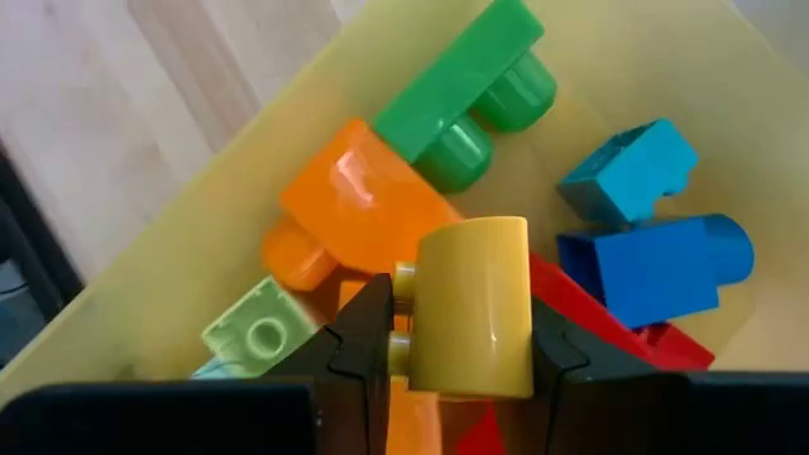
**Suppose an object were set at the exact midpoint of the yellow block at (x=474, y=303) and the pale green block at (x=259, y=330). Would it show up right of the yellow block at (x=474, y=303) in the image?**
No.

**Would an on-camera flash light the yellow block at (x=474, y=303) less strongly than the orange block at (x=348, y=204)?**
No.

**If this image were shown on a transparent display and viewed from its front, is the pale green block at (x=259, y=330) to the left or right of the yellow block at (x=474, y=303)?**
Left.

